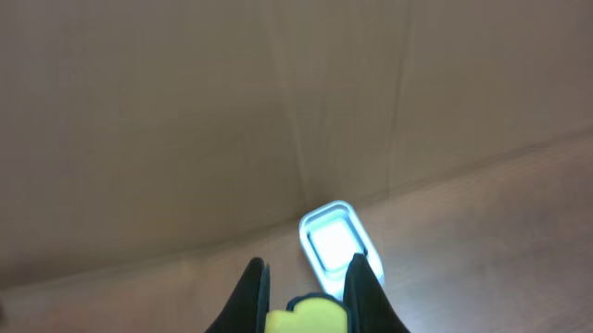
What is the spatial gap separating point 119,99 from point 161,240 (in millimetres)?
285

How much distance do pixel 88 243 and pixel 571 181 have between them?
80.9cm

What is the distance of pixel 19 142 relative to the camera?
0.303 meters

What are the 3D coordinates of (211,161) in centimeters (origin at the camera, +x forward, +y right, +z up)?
(38.5, -11.0, 0.8)

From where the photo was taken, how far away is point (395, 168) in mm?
491

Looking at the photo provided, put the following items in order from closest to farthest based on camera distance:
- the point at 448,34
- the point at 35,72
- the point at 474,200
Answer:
the point at 35,72 → the point at 448,34 → the point at 474,200

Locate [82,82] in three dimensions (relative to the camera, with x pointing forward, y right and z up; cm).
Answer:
(27.2, -19.6, 7.8)

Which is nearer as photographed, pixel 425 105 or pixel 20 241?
pixel 425 105

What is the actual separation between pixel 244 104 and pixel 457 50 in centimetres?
24.9

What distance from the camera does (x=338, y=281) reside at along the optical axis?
42.2cm

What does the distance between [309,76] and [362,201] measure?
0.962ft

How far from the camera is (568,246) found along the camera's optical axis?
0.459 metres

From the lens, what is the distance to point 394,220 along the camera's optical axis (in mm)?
530

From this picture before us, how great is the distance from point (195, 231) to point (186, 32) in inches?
13.23

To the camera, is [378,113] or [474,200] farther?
[474,200]

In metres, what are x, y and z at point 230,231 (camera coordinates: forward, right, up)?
(0.524, -0.117, -0.112)

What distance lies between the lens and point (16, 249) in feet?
1.418

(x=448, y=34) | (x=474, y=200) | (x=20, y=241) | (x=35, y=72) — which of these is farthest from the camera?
(x=474, y=200)

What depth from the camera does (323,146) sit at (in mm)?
411

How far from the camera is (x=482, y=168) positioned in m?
0.558

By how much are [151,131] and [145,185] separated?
0.315ft

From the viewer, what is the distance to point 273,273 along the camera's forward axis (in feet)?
1.664
